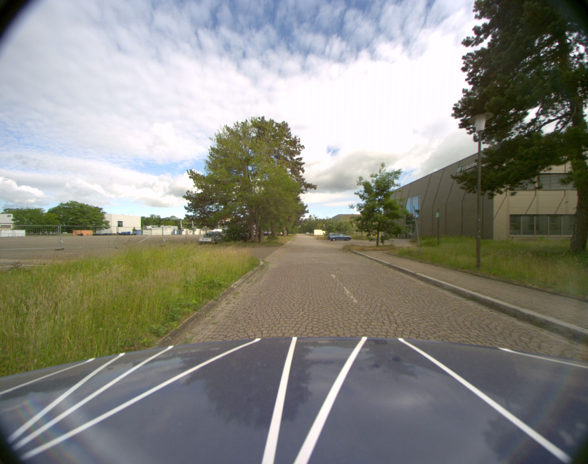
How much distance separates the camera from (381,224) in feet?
54.4

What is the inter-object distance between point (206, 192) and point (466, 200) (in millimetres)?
30304

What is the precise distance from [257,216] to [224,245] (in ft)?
15.7

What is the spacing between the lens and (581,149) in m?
8.10

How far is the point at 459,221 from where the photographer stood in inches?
979

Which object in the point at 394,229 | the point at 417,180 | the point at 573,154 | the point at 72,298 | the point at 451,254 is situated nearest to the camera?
the point at 72,298

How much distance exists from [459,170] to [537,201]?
296 inches

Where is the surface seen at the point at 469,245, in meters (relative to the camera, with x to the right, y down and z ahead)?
(14.74, 0.94, 17.42)

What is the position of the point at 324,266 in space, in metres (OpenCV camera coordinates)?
(1.42, 1.58, 10.17)

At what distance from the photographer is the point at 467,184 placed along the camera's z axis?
38.8 ft

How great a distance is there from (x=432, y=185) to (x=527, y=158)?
24271 millimetres

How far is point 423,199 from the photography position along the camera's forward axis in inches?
1270

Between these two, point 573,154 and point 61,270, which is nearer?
point 61,270

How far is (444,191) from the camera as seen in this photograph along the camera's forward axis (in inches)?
1086

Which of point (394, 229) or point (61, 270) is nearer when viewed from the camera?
point (61, 270)

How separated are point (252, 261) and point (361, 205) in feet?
40.0

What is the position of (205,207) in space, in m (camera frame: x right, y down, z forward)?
(-12.02, -3.61, 27.59)

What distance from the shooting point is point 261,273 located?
9023 millimetres

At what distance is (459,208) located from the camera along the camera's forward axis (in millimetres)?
25004

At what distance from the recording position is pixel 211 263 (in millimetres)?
6355

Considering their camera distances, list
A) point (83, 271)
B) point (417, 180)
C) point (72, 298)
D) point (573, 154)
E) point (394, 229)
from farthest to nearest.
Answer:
point (417, 180), point (394, 229), point (573, 154), point (83, 271), point (72, 298)

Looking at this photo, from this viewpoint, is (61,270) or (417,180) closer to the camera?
(61,270)

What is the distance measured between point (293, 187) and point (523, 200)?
22720mm
